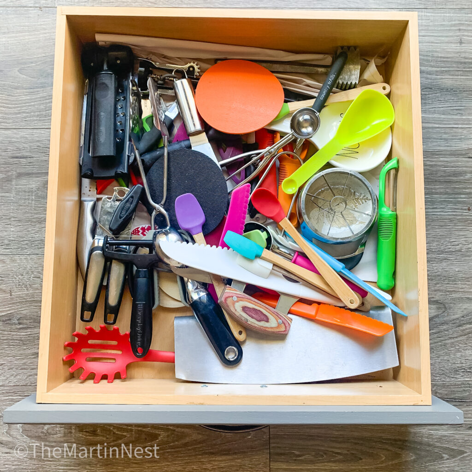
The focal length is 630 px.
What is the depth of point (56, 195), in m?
0.79
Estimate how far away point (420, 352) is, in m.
0.78
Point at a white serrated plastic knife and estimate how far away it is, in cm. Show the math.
Pixel: (238, 273)
Edge pixels: (160, 243), (341, 304)
Span in pixels = √((341 - 160)² + (304 - 243)²) = 191 px
Actual span ≈ 25.0 cm
Depth = focal length × actual span / span in pixels = 630 × 25.0 / 191 = 82.5 cm
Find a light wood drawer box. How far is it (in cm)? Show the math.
Pixel: (67, 205)
Edge pixels: (135, 401), (331, 13)
Span in pixels = √((331 - 135)² + (401 - 13)²) = 435 px
Actual span ≈ 56.3 cm
Depth = focal length × actual span / span in pixels = 630 × 56.3 / 435 = 81.5 cm
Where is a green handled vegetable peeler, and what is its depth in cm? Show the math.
Pixel: (386, 233)
Edge pixels: (386, 289), (389, 161)
Span in pixels = √((389 - 386)² + (289 - 161)²) = 128 px
Actual span ≈ 17.3 cm
Depth = focal length × actual span / span in pixels = 630 × 17.3 / 128 = 85.1 cm
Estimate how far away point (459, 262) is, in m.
0.92
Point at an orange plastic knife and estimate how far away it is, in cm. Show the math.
Pixel: (331, 315)
Edge pixels: (252, 295), (391, 329)
Span in pixels = √((391 - 252)² + (329 - 295)²) = 143 px
Actual span ≈ 18.7 cm
Depth = focal length × actual span / span in pixels = 630 × 18.7 / 143 = 82.4 cm
